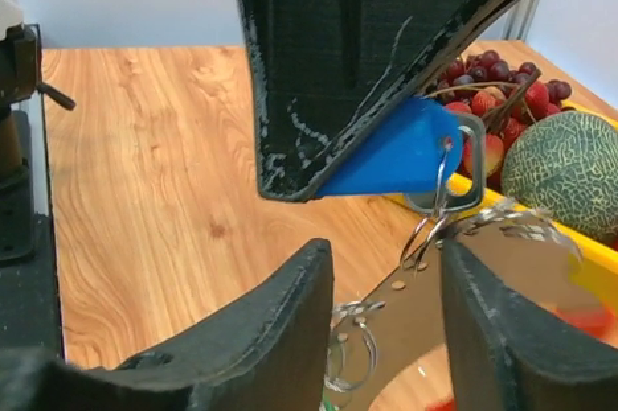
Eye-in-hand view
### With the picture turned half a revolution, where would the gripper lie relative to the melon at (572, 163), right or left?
right

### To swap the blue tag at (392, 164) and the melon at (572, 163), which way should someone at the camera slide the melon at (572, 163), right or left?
left

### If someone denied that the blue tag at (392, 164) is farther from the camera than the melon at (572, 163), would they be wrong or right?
right

